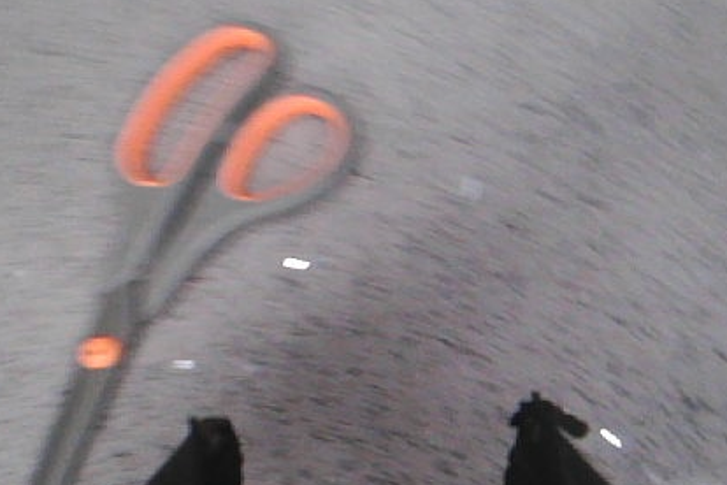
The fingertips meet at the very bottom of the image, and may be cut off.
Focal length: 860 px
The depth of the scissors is 29.3cm.
